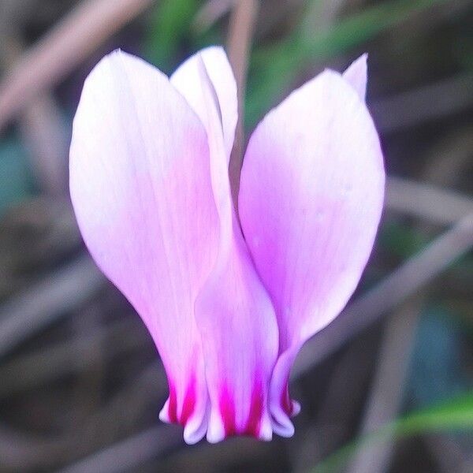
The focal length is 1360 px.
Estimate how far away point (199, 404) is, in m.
0.079
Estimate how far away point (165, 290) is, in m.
0.077
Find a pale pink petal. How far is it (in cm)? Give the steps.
Position in the image: (149, 212)
Opposite edges: (117, 51), (196, 439)
Size in the image = √((196 − 117)² + (439 − 51)²) = 396 px
True size ≈ 2.1 cm
Depth = focal length × true size / size in the image = 1360 × 2.1 / 396 = 7.2 cm
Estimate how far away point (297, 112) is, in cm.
7.2
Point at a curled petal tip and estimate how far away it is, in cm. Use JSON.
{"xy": [215, 428], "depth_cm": 7.8}
